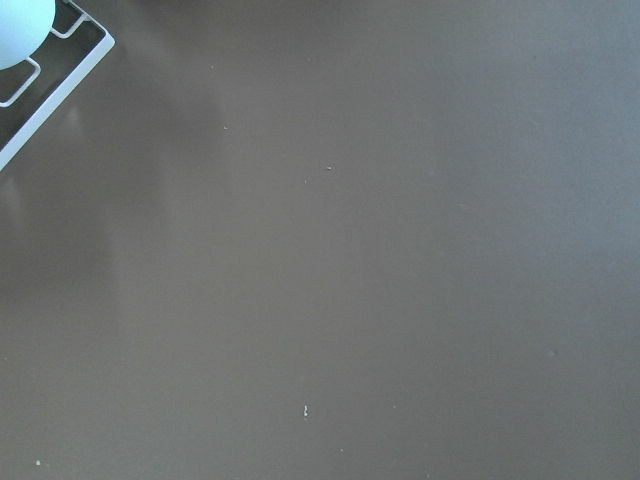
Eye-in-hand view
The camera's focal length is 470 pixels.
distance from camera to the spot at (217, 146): 14.5 inches
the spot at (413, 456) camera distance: 14.0 inches
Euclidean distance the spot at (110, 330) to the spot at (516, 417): 12.6 inches
